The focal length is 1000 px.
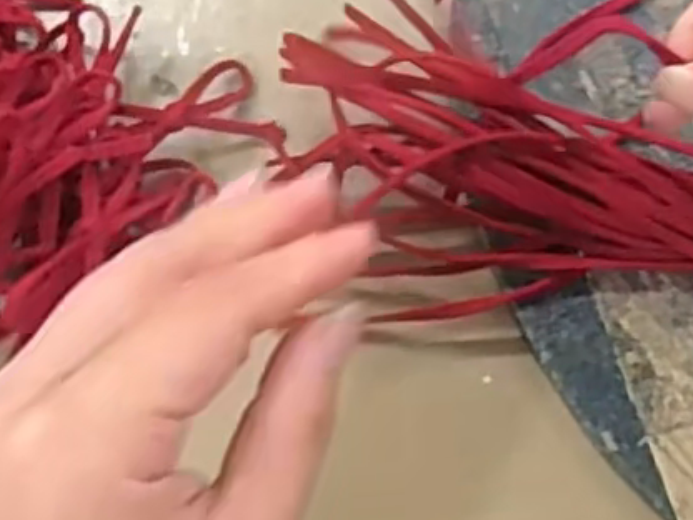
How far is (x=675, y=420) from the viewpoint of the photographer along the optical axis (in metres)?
0.32

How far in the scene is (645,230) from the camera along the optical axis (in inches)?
12.76

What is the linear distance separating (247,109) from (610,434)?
0.18m

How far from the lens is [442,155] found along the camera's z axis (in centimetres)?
32.1

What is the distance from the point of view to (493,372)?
0.34 m

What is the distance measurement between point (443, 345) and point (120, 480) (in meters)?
0.17

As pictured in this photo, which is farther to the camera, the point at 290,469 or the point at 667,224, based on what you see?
the point at 667,224

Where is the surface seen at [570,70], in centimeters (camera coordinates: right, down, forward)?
(8.2, -6.9, 35.3)

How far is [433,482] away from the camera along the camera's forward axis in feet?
1.11

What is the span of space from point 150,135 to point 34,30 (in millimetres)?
76

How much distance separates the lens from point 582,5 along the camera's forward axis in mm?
363

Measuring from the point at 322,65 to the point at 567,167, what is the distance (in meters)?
0.09

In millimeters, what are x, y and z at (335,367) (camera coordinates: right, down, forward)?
(-2, 22, 220)

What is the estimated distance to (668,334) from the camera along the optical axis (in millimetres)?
326

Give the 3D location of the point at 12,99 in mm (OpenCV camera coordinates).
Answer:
(-112, -56, 351)

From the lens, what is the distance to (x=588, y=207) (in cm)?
32.8

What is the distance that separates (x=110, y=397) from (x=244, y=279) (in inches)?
1.33

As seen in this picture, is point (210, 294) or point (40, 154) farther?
point (40, 154)

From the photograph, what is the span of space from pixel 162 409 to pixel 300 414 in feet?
0.10

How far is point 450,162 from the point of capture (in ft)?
1.06
